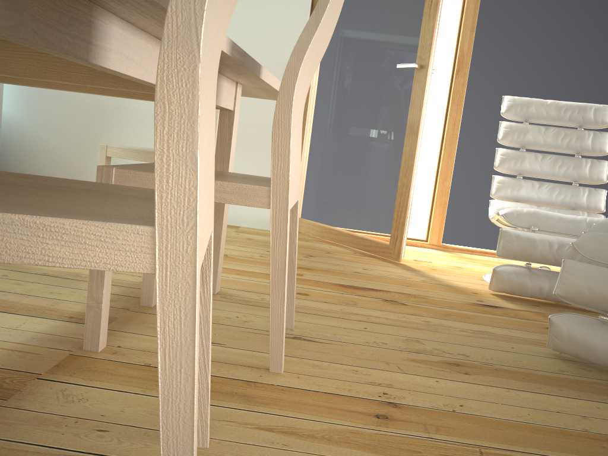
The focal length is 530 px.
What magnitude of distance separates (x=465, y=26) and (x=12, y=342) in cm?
295

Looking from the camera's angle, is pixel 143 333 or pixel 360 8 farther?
pixel 360 8

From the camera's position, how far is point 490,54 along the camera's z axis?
3234 millimetres

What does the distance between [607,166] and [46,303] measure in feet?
8.84

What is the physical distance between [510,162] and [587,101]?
33.5 inches

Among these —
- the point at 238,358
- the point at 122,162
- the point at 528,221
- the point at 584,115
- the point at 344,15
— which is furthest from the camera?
the point at 122,162

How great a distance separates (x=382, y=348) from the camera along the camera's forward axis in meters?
1.50

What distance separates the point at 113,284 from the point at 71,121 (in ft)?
6.29

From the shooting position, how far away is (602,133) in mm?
2782

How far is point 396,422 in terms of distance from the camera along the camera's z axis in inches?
42.9

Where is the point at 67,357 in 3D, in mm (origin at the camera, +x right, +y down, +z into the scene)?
(-536, 330, 1195)

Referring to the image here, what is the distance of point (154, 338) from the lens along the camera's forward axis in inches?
53.7

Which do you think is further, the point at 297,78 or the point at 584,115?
the point at 584,115

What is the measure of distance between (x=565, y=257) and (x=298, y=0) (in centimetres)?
206

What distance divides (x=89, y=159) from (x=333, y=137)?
61.1 inches

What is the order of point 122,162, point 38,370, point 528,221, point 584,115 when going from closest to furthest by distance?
1. point 38,370
2. point 528,221
3. point 584,115
4. point 122,162

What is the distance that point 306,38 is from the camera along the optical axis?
3.79 ft

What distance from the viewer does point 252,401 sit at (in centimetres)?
110

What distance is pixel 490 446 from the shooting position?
1.04 meters

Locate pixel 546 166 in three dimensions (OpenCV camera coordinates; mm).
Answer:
(1283, -242, 2785)

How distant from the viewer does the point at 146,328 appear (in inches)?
56.3

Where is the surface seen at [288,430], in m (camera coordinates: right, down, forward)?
(-0.03, 0.42, 1.01)

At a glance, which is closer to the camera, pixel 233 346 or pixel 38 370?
pixel 38 370
